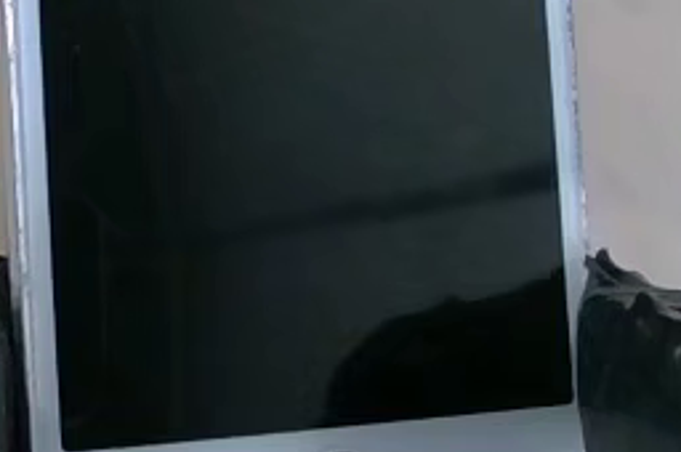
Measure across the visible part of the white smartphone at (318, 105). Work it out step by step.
Real size ~ 5.3 cm
Edges: (14, 116), (572, 96)
Apparent size = sqrt((572 - 14)**2 + (116 - 96)**2) = 558 px
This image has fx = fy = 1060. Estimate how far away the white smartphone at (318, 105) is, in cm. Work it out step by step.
Depth = focal length * real size / apparent size = 1060 * 5.3 / 558 = 10.1 cm
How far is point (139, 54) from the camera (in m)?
0.09
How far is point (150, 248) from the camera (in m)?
0.09
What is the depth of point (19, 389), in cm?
9.2
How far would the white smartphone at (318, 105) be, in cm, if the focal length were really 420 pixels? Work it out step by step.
Depth = focal length * real size / apparent size = 420 * 5.3 / 558 = 4.0 cm
